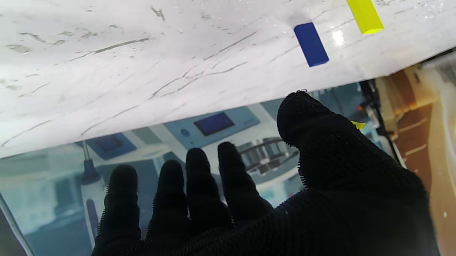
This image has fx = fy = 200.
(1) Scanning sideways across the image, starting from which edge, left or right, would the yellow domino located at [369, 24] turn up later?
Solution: left
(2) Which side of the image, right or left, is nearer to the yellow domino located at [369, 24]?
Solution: right
